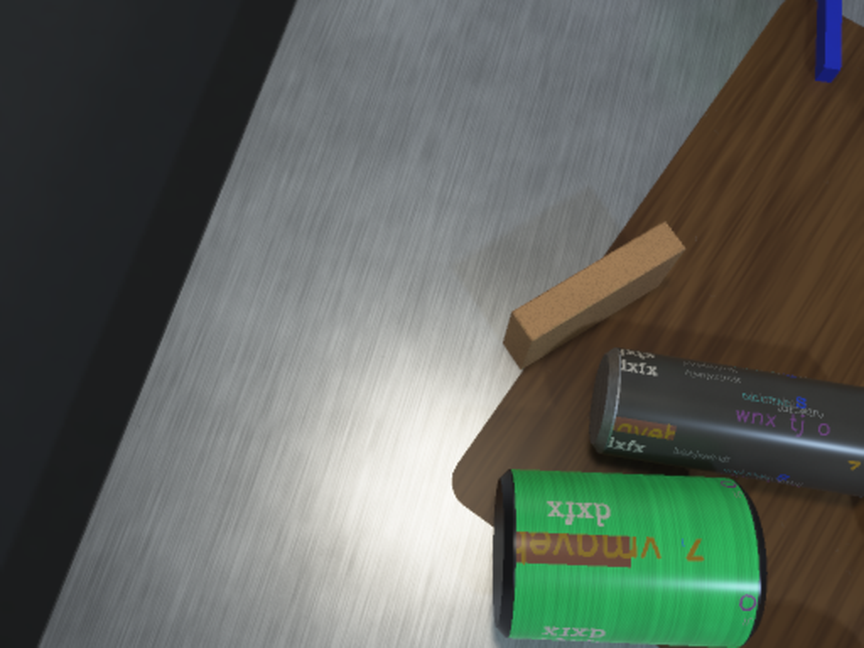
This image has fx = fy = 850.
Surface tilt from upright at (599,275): 90°
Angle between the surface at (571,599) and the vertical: 57°
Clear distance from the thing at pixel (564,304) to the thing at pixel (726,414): 0.8 inches
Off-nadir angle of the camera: 18°
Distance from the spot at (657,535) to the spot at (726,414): 2.9 inches
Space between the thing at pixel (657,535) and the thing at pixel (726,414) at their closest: 0.2 inches
